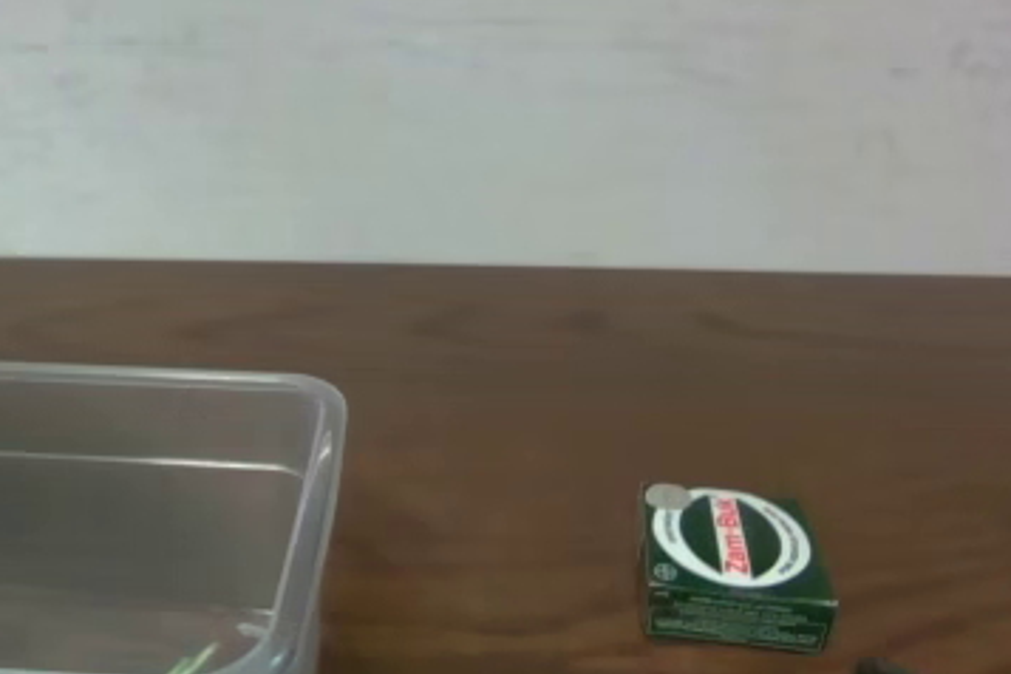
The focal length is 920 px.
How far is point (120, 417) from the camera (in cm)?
30.0
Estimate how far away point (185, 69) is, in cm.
54.8
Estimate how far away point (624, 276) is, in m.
0.59
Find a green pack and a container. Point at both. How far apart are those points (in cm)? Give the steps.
Green pack: pixel (732, 562), depth ≈ 32.2 cm
Container: pixel (52, 522), depth ≈ 32.4 cm
Gap in the image plane ≈ 24.0 cm
Depth gap = 32.4 − 32.2 = 0.2 cm
Distance = √(gap in the image plane² + depth gap²) = √(24.0² + 0.2²) = 24.0 cm
